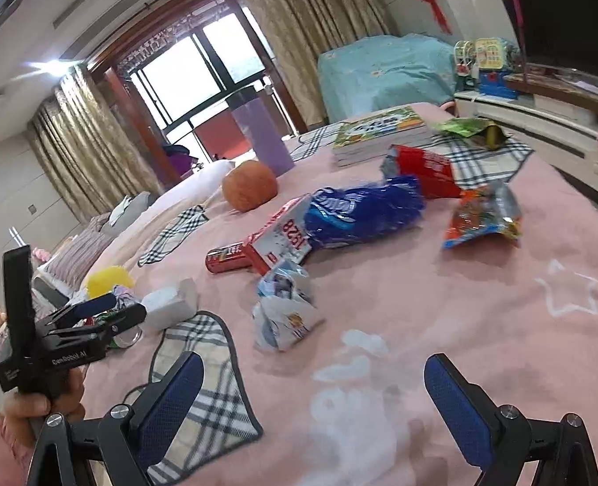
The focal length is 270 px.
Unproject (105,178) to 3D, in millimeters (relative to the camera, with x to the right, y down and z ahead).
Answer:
(-1882, -689, 2112)

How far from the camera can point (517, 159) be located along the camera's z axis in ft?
0.780

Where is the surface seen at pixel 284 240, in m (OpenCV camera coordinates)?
(-0.014, -0.003, 0.255)

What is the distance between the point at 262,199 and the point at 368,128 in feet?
0.756

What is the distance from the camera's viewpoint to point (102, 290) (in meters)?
0.391

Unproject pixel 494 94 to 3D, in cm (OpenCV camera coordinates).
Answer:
(101.1, -84.0, 101.2)

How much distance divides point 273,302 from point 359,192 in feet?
0.401

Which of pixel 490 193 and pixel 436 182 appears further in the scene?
pixel 436 182

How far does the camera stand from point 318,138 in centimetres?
63.7

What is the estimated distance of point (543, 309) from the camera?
4.50 inches

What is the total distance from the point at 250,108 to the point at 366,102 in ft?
4.463

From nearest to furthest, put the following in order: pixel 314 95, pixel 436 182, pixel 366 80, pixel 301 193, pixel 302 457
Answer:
pixel 302 457 → pixel 436 182 → pixel 301 193 → pixel 366 80 → pixel 314 95

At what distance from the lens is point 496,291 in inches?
5.65

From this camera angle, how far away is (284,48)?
1.930m

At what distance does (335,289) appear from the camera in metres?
0.218

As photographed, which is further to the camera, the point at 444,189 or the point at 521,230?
the point at 444,189

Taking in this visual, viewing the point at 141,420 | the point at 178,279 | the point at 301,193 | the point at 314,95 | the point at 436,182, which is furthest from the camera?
the point at 314,95

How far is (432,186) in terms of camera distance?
0.795ft

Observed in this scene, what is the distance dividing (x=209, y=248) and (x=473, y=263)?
0.355 m

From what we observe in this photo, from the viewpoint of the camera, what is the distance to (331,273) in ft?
0.777

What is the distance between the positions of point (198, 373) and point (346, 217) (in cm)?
17.2

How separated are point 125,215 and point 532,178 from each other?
264.3 cm
